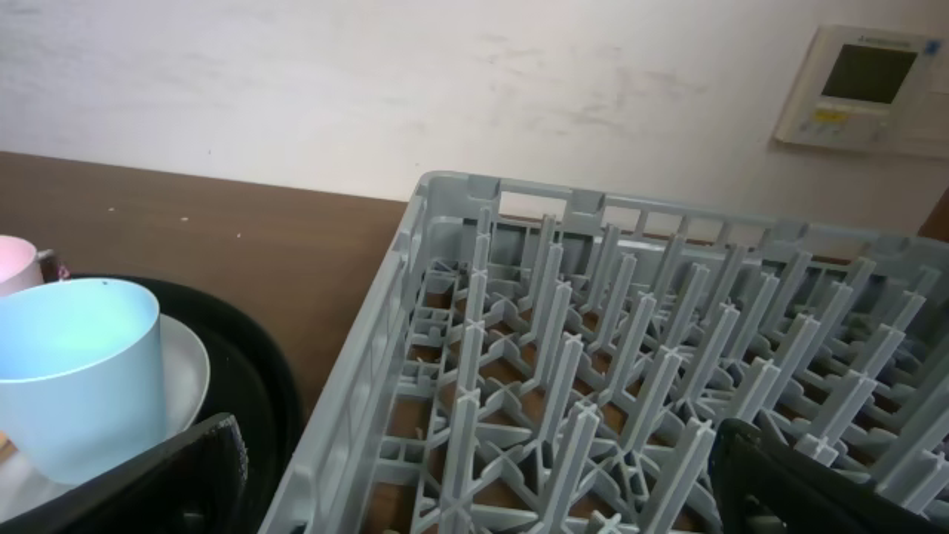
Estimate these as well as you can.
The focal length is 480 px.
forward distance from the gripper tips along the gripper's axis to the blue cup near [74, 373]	9.4 centimeters
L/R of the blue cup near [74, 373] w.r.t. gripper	left
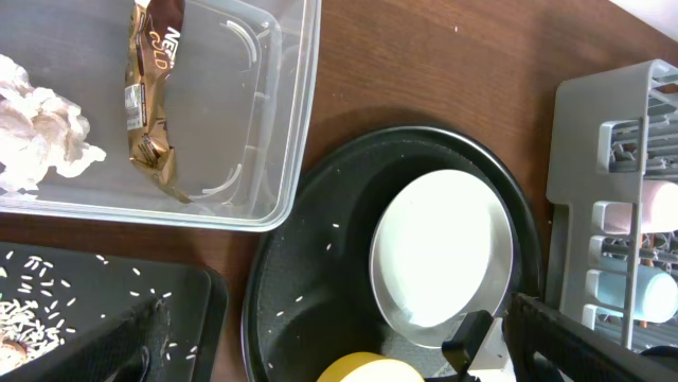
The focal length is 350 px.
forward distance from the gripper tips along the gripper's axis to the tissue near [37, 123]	13.2 centimeters
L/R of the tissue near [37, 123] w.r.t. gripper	left
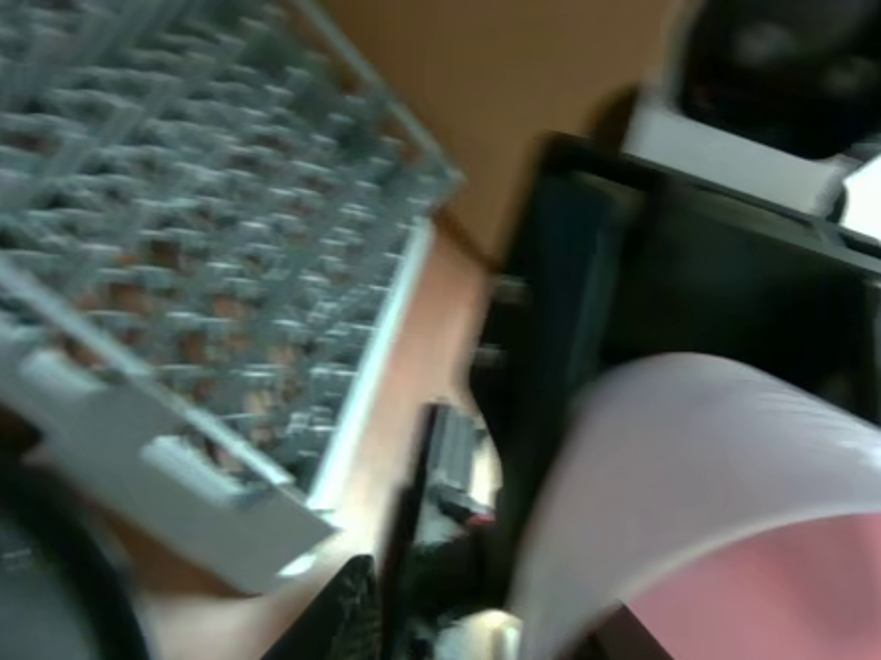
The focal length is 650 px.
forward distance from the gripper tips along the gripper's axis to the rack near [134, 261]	35.7 centimeters
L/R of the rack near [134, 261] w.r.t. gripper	left
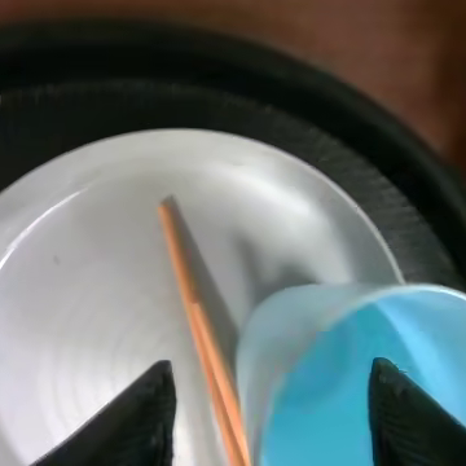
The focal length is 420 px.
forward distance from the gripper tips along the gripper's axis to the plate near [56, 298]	6.3 centimeters
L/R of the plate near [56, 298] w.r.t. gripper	left
